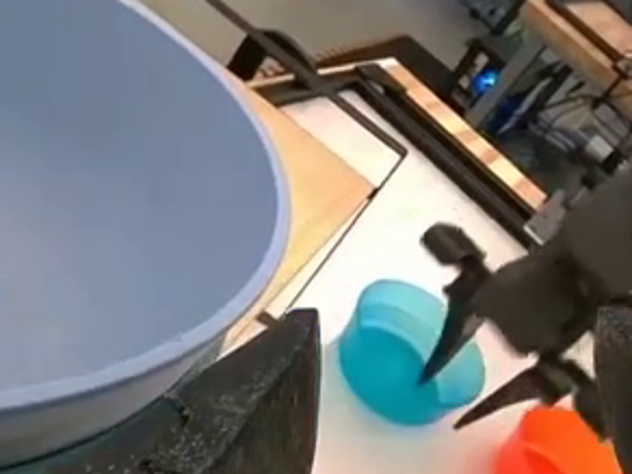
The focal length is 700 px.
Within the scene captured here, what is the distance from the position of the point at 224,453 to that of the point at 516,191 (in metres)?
0.876

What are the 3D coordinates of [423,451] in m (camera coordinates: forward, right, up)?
(0.516, 0.080, -0.158)

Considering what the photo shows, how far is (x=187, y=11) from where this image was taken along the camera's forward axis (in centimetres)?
242.0

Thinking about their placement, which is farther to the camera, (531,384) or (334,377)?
(334,377)

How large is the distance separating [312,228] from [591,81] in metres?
1.728

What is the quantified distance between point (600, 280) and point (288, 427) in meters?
0.338

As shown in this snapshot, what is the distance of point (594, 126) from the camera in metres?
2.858

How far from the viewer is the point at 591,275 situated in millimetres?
386

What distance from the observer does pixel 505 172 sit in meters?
0.929

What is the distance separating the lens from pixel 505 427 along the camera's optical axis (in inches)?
22.74

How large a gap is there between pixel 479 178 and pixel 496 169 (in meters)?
0.071

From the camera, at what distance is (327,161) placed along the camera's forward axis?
1.414ft

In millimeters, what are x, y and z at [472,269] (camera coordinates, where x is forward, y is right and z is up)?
(465, 106, -22)

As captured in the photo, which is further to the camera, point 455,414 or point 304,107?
point 304,107

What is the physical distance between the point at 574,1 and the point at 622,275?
2069mm

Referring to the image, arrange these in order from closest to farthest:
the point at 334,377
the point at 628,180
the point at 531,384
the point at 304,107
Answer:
the point at 628,180 < the point at 531,384 < the point at 334,377 < the point at 304,107

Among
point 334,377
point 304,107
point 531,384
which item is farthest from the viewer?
point 304,107

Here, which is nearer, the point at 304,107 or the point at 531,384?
the point at 531,384

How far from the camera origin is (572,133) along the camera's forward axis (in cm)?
285.7

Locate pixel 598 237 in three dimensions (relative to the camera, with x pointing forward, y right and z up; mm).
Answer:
(381, 160, 0)

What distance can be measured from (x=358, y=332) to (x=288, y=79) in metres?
0.359

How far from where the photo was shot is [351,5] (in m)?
3.230

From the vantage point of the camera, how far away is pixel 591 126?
9.373 ft
